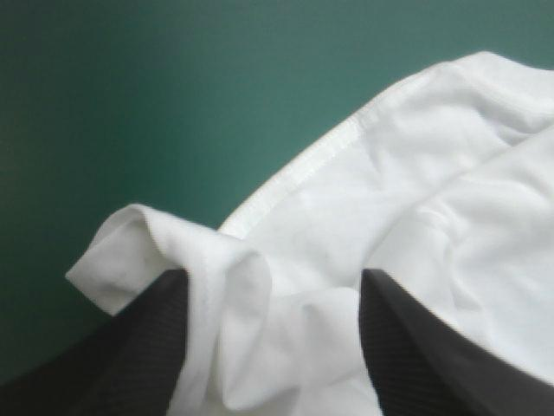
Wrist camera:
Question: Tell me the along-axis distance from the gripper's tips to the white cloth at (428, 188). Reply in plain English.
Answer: The fingertips would draw level with the white cloth after a forward move of 10 centimetres.

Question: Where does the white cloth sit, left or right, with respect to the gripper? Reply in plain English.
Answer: Relative to the end effector, the white cloth falls on the right.

